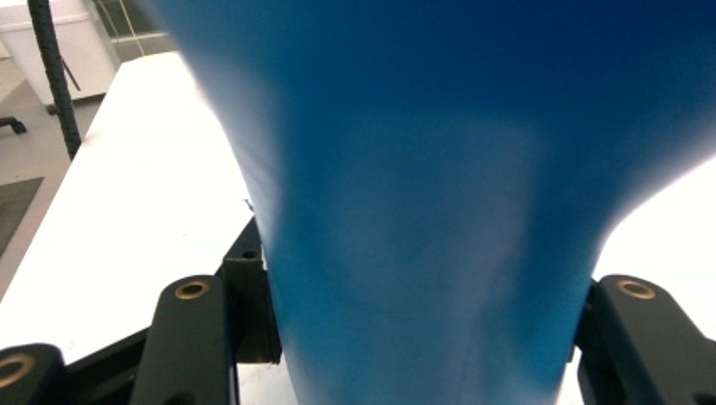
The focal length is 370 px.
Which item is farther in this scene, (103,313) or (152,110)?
(152,110)

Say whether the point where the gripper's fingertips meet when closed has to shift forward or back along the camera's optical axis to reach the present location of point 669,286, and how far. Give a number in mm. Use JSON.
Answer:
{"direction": "forward", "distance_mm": 58}

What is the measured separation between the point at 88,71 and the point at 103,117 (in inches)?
76.72

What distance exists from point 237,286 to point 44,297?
16.1cm

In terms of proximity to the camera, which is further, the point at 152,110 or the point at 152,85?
the point at 152,85

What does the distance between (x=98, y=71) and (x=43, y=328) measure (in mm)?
2152

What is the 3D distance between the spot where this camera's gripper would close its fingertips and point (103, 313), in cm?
14.5

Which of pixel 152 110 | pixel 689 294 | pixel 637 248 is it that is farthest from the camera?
pixel 152 110

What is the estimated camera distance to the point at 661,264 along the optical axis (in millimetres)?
180

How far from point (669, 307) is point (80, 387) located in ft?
0.340

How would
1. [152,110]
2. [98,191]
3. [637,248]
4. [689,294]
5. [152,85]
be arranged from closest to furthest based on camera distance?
[689,294] < [637,248] < [98,191] < [152,110] < [152,85]

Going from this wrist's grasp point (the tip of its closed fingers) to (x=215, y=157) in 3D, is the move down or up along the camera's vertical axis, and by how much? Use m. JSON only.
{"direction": "up", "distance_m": 0.039}

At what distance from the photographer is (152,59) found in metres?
0.451

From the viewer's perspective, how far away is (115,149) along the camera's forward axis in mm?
283

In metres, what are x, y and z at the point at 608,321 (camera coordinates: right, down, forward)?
(0.044, 0.021, 0.064)

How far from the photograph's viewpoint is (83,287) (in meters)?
0.180

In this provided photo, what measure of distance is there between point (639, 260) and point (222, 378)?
0.677ft

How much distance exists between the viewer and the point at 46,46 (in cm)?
25.9

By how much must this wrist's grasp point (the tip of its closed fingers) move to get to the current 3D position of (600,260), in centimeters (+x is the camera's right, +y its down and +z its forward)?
(11.3, 2.3, 7.0)

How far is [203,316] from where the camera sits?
64 mm

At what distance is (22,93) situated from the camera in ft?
7.055

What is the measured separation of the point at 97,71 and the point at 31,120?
433 mm

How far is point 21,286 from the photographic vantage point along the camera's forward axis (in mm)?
183

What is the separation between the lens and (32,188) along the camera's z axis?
4.588ft

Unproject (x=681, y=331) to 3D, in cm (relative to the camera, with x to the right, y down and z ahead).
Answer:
(5.3, 2.1, 6.0)

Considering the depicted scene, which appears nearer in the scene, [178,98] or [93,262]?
[93,262]

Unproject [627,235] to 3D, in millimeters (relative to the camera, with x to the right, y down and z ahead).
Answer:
(145, 18, 196)
